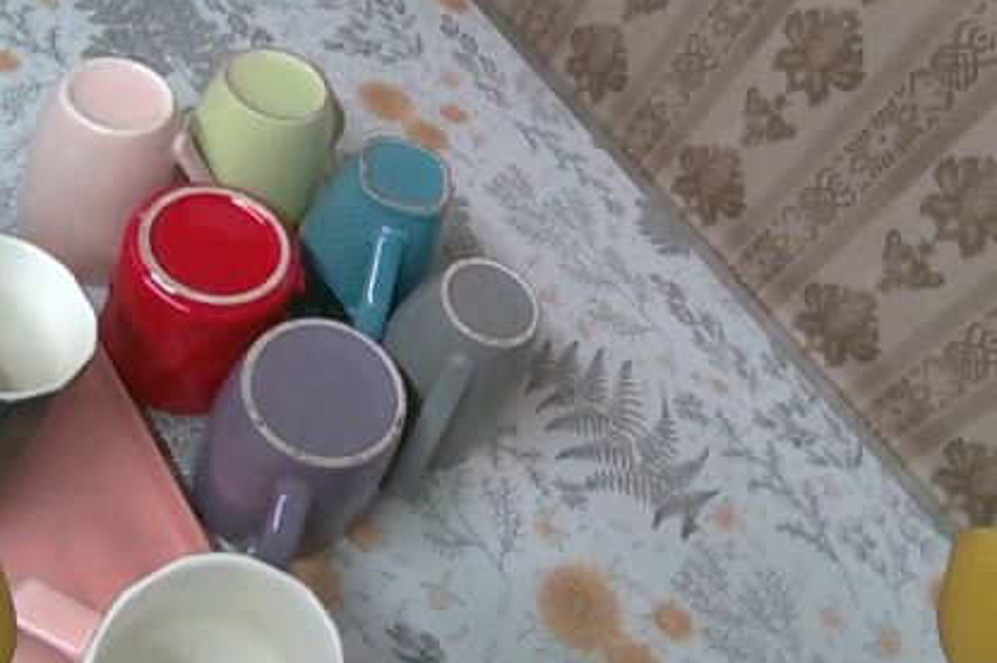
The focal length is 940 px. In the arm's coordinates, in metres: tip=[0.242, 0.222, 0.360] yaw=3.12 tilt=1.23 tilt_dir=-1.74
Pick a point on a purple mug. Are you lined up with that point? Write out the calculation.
Purple mug: at (306, 419)
Spot straight below the gripper: below the image
Offset right in the image ≈ 0.031 m
Offset up in the image ≈ 0.177 m
Image right, in the arm's axes = (cos(yaw), sin(yaw)) = (cos(3.12), sin(3.12)) = (-1.000, 0.022)
Image up, in the arm's axes = (-sin(yaw), cos(yaw)) = (-0.022, -1.000)
Move = offset right × image right + offset up × image up = 0.031 × (-1.000, 0.022) + 0.177 × (-0.022, -1.000) = (-0.035, -0.176) m
Target = tip + move = (0.242, 0.222) + (-0.035, -0.176) = (0.207, 0.046) m
Length of the move = √((-0.035)² + (-0.176)²) = 0.179 m
Lined up (within 0.02 m)? 0.179 ≥ 0.02, so no
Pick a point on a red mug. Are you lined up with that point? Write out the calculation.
Red mug: at (210, 272)
Spot straight below the gripper: below the image
Offset right in the image ≈ -0.020 m
Offset up in the image ≈ 0.242 m
Image right, in the arm's axes = (cos(yaw), sin(yaw)) = (cos(3.12), sin(3.12)) = (-1.000, 0.022)
Image up, in the arm's axes = (-sin(yaw), cos(yaw)) = (-0.022, -1.000)
Move = offset right × image right + offset up × image up = -0.020 × (-1.000, 0.022) + 0.242 × (-0.022, -1.000) = (0.015, -0.242) m
Target = tip + move = (0.242, 0.222) + (0.015, -0.242) = (0.257, -0.020) m
Length of the move = √(0.015² + (-0.242)²) = 0.242 m
Lined up (within 0.02 m)? 0.242 ≥ 0.02, so no
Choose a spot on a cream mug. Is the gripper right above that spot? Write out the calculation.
Cream mug: at (263, 128)
Spot straight below the gripper: below the image
Offset right in the image ≈ -0.011 m
Offset up in the image ≈ 0.328 m
Image right, in the arm's axes = (cos(yaw), sin(yaw)) = (cos(3.12), sin(3.12)) = (-1.000, 0.022)
Image up, in the arm's axes = (-sin(yaw), cos(yaw)) = (-0.022, -1.000)
Move = offset right × image right + offset up × image up = -0.011 × (-1.000, 0.022) + 0.328 × (-0.022, -1.000) = (0.004, -0.328) m
Target = tip + move = (0.242, 0.222) + (0.004, -0.328) = (0.246, -0.106) m
Length of the move = √(0.004² + (-0.328)²) = 0.328 m
Lined up (within 0.02 m)? 0.328 ≥ 0.02, so no
